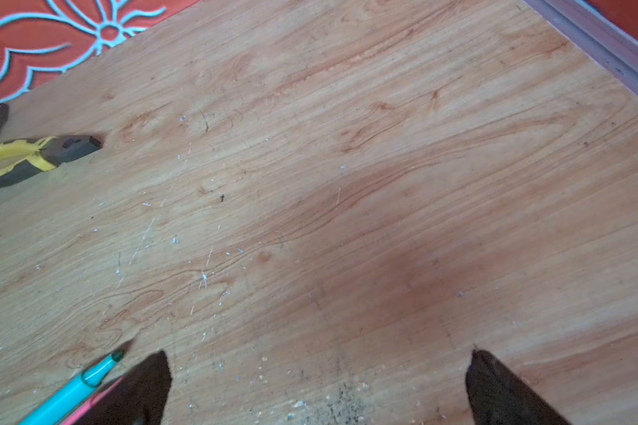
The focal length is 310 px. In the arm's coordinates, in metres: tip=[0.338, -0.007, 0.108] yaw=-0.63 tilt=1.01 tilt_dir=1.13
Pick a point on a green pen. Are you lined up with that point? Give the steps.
Green pen: at (43, 416)
Where the gripper would land, going straight down: (364, 371)
Error right in the image ≈ -0.206 m
Error up in the image ≈ -0.021 m
Image right, in the arm's axes = (cos(yaw), sin(yaw)) = (cos(-0.63), sin(-0.63)) = (0.808, -0.589)
Image up, in the arm's axes = (-sin(yaw), cos(yaw)) = (0.589, 0.808)
Move = error right * image right + error up * image up = -0.206 * (0.808, -0.589) + (-0.021) * (0.589, 0.808) = (-0.179, 0.104) m
Target = tip + move = (0.338, -0.007) + (-0.179, 0.104) = (0.159, 0.097) m
Distance to move = sqrt((-0.179)^2 + 0.104^2) = 0.207 m
Lined up (within 0.02 m)? 0.207 >= 0.02, so no
